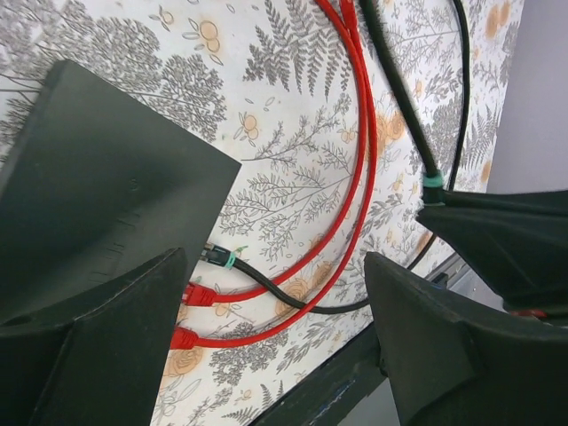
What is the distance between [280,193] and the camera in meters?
0.268

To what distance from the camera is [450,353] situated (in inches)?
2.97

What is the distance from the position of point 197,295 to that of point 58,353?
6.21 inches

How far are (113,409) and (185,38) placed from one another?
177mm

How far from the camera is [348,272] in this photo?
0.369 metres

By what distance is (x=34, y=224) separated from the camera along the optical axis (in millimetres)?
141

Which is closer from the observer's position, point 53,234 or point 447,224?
point 53,234

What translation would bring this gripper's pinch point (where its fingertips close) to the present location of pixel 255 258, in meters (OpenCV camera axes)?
(-0.016, 0.015, 0.120)

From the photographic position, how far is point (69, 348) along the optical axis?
67 mm

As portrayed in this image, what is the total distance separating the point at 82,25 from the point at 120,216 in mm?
88

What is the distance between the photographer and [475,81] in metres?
0.461

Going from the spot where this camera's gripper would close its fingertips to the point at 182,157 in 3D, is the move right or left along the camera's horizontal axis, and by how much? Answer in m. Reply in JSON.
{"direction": "left", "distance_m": 0.047}

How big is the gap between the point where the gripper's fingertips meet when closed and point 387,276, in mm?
50

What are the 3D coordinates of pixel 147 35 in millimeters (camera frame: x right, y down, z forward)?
(-65, -91, 174)

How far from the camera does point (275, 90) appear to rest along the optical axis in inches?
9.39

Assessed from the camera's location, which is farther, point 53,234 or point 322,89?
point 322,89

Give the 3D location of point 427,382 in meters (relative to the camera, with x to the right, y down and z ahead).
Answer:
(0.038, 0.042, 0.087)

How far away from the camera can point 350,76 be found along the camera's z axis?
287mm

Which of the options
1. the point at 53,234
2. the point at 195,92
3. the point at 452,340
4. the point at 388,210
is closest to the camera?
the point at 452,340

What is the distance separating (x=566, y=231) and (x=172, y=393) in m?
0.265

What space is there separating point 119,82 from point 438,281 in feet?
1.802

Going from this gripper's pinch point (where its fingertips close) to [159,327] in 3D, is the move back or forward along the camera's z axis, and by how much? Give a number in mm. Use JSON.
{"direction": "back", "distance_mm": 32}

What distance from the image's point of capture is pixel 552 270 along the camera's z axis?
0.193 meters

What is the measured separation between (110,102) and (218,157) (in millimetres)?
62

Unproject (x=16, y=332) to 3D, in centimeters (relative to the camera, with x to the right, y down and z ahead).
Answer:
(-4.7, 2.1, 6.2)

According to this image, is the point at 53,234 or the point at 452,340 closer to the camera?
the point at 452,340

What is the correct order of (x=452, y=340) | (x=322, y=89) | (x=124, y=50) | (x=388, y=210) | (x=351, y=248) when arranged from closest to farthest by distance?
(x=452, y=340), (x=124, y=50), (x=322, y=89), (x=351, y=248), (x=388, y=210)
